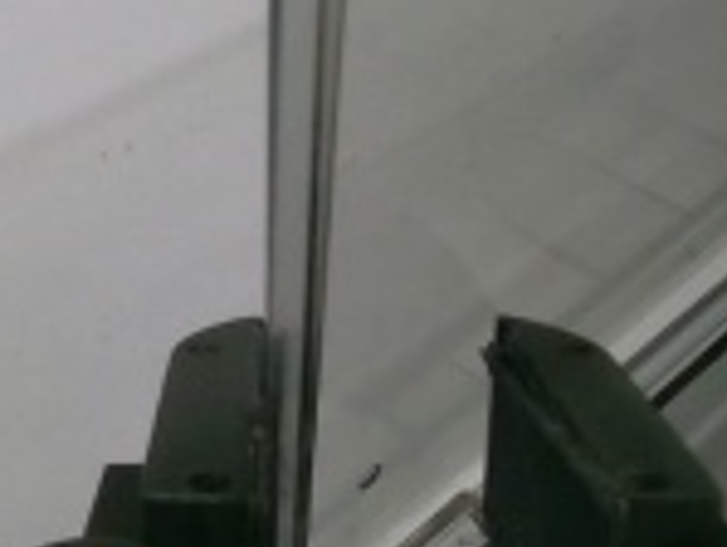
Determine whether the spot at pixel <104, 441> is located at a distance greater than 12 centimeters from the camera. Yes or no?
yes
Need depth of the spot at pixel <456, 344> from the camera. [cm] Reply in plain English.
Looking through the camera, the spot at pixel <456, 344> is about 10.3 centimeters away.
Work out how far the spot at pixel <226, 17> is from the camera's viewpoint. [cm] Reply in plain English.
The spot at pixel <226, 17> is at a depth of 26.1 centimeters.
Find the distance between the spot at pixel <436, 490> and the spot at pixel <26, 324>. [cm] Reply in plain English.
The spot at pixel <436, 490> and the spot at pixel <26, 324> are 10.7 centimeters apart.
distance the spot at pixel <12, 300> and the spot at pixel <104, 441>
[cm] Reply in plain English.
Taking depth into account, the spot at pixel <12, 300> and the spot at pixel <104, 441> are 3.7 centimeters apart.
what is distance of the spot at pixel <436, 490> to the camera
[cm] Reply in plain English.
Along the camera's viewing axis, the spot at pixel <436, 490> is 11.2 centimeters out.
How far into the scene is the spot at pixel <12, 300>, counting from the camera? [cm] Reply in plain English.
The spot at pixel <12, 300> has a depth from the camera of 19.4 centimeters.
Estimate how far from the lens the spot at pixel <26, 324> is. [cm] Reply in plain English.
The distance between the lens and the spot at pixel <26, 324> is 19.1 centimeters.
